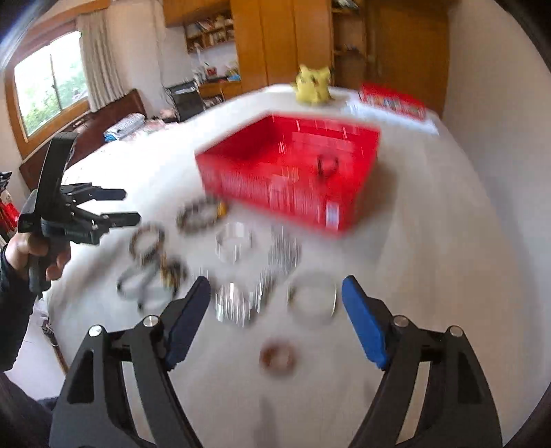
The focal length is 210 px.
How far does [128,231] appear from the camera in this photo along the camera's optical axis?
282 millimetres

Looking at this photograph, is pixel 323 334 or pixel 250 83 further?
pixel 250 83

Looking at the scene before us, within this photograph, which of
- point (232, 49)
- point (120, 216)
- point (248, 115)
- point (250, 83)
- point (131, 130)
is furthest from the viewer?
point (232, 49)

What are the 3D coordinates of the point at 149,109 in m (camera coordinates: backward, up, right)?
(-2.191, 1.604, -1.744)

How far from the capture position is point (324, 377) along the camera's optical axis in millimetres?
140

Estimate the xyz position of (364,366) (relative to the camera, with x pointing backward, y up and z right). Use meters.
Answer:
(-0.141, -0.121, 0.076)

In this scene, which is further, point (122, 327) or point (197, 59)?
point (197, 59)

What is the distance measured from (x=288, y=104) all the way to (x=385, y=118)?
359 mm

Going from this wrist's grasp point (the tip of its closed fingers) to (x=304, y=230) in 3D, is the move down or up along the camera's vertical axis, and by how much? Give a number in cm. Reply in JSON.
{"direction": "up", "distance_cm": 3.1}

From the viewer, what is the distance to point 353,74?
1772 mm

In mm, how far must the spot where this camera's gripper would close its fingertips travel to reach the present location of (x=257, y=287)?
86

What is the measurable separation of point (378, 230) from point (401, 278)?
0.239 ft

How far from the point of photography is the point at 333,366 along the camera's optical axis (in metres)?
0.146

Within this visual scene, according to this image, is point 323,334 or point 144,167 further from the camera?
point 144,167

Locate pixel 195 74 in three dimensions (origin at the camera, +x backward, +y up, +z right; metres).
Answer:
(-2.493, 2.365, -1.271)

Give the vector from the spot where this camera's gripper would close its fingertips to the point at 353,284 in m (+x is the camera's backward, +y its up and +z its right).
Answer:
(0.026, 0.006, 0.039)

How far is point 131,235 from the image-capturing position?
0.274 metres

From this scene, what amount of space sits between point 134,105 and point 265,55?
1.739 meters

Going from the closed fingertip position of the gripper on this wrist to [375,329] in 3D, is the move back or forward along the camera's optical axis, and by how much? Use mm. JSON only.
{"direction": "back", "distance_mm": 59}

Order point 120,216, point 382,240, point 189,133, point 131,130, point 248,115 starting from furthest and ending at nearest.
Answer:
point 131,130, point 248,115, point 189,133, point 382,240, point 120,216

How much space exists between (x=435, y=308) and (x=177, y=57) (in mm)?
3752

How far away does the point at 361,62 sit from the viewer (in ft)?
5.327

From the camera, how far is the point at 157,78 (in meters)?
2.091

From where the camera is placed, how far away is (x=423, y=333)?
0.060 m

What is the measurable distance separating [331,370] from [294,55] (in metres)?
2.415

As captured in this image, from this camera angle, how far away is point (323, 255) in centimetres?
23.1

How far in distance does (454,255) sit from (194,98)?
2.683 metres
